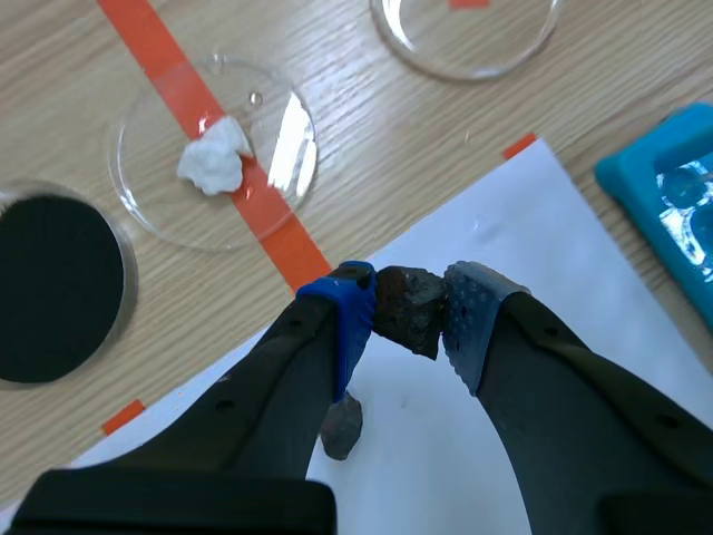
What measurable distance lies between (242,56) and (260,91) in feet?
0.064

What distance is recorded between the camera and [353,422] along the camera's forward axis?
0.175m

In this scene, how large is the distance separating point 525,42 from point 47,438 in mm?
281

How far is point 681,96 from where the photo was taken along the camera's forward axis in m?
0.211

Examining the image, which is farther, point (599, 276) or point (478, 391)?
point (599, 276)

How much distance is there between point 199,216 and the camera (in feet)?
0.644

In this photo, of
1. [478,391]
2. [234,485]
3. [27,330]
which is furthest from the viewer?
[27,330]

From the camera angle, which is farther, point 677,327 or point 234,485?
point 677,327

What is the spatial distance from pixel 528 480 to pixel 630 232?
5.80 inches

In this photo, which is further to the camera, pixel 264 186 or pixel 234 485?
pixel 264 186

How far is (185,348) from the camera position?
0.626 ft

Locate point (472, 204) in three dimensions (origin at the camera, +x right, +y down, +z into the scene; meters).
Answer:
(0.051, -0.032, 0.200)

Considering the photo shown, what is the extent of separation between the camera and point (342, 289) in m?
0.123

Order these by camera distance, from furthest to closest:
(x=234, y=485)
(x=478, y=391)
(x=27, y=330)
1. (x=27, y=330)
2. (x=478, y=391)
3. (x=234, y=485)

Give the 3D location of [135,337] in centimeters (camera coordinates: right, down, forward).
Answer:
(-9.8, 2.7, 19.0)

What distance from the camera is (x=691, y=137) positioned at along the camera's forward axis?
0.572 feet

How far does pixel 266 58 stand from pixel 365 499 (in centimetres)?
20.5

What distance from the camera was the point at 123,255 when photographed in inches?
7.52

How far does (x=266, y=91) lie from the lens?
0.666 ft

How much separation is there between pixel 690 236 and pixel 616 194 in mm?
35

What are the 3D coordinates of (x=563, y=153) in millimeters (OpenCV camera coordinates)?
(96, -58, 205)

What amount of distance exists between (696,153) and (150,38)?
243 mm

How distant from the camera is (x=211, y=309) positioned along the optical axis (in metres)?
0.193
